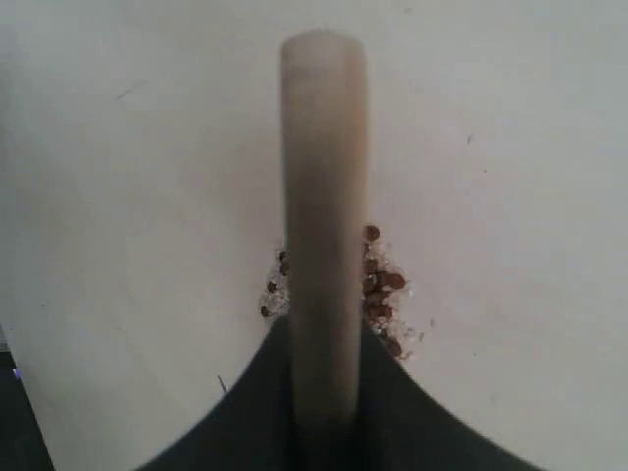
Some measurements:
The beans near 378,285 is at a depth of twenty-four centimetres.
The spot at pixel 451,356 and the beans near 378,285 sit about five centimetres from each other.
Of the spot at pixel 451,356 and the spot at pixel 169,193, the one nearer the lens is the spot at pixel 451,356.
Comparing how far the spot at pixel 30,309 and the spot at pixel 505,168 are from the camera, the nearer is the spot at pixel 505,168.
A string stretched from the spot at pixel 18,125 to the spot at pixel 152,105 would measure thirty-seven centimetres.
